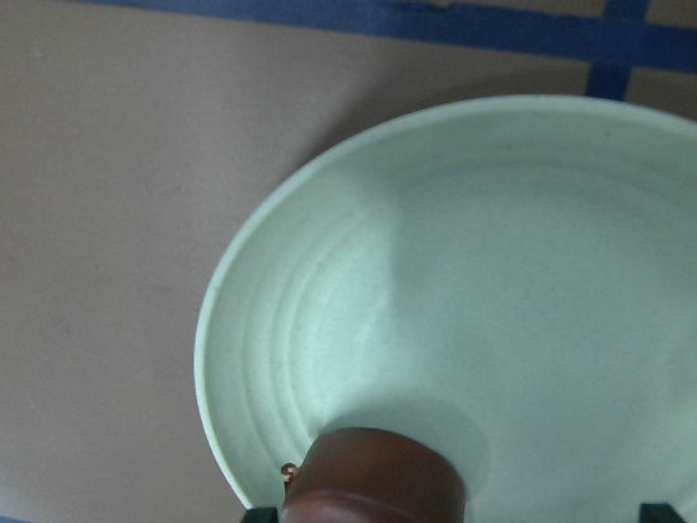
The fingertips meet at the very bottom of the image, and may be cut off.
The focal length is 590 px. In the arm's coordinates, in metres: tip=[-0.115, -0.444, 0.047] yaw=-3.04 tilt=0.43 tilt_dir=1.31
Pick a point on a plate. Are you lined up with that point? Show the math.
Plate: pixel (553, 289)
Spot straight below the gripper: (467, 410)
Gap right in the picture ~ 0.023 m
Gap up in the picture ~ 0.049 m
Picture right, in the arm's axes = (cos(yaw), sin(yaw)) = (cos(-3.04), sin(-3.04)) = (-0.995, -0.101)
Picture up, in the arm's axes = (-sin(yaw), cos(yaw)) = (0.101, -0.995)
Move = gap right * picture right + gap up * picture up = 0.023 * (-0.995, -0.101) + 0.049 * (0.101, -0.995) = (-0.018, -0.051) m
Goal = tip + move = (-0.115, -0.444) + (-0.018, -0.051) = (-0.133, -0.495) m
Length of the move = sqrt((-0.018)**2 + (-0.051)**2) = 0.054 m
Lined up (within 0.02 m)? 0.054 >= 0.02, so no
